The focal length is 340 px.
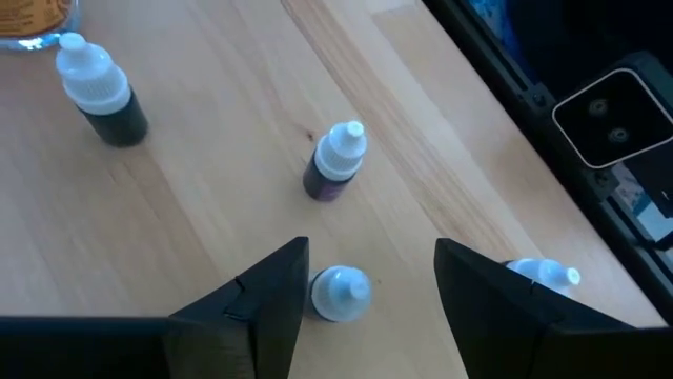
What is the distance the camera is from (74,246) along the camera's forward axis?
12.1 cm

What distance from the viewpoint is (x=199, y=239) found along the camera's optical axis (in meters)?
0.134

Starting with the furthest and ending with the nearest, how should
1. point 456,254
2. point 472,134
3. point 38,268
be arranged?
point 472,134, point 38,268, point 456,254

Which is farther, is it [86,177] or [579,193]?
[579,193]

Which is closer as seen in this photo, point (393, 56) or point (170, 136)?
point (170, 136)

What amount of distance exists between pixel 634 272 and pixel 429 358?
148 millimetres

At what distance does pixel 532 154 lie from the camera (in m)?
0.203

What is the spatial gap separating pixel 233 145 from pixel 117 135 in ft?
0.144

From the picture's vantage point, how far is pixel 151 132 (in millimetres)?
143

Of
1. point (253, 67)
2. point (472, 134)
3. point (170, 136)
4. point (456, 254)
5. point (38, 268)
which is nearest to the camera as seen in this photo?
point (456, 254)

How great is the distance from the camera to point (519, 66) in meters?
0.223

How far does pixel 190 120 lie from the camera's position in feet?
0.489

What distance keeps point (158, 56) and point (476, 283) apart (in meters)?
0.162

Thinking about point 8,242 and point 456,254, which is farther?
point 8,242

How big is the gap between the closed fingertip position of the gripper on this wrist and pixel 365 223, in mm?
47

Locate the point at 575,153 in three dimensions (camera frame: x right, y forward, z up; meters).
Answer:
(0.136, 0.195, 0.023)

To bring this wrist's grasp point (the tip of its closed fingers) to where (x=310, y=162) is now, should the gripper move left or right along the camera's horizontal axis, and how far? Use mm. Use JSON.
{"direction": "left", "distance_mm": 22}

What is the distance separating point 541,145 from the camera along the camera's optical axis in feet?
0.679

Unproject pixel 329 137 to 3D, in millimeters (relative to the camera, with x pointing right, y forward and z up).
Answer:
(-4, 121, 20)

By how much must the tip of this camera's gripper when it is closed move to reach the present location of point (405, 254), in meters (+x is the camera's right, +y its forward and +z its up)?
(0.020, 0.047, -0.009)

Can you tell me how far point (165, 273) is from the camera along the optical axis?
127mm

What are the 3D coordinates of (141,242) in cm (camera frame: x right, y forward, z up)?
(-7.5, 12.8, -1.9)

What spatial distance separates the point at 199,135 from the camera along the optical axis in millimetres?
148

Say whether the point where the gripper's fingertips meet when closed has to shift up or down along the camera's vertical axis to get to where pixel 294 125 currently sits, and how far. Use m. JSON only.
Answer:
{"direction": "up", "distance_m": 0.051}

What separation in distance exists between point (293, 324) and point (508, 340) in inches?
1.95

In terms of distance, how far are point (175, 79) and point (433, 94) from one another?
5.35 inches

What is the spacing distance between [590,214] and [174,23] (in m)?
0.253
